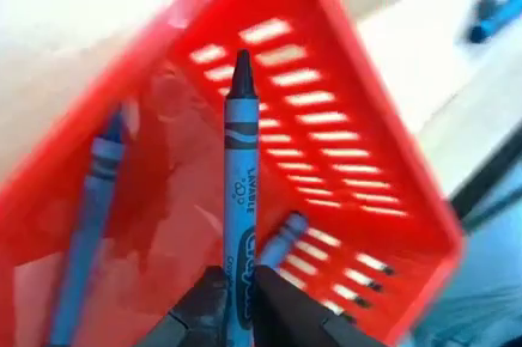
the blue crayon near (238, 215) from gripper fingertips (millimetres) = 26
